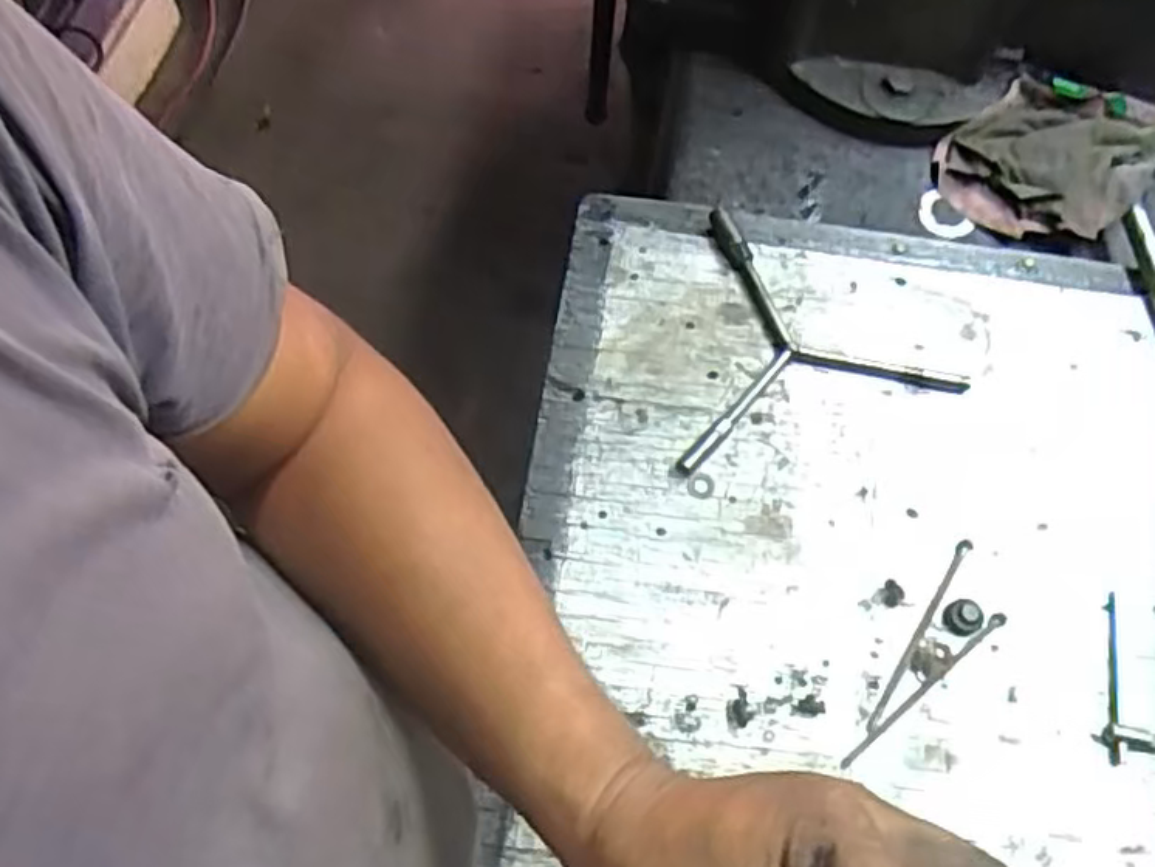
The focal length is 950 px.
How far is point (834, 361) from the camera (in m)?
0.68
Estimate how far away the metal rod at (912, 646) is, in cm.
61.8
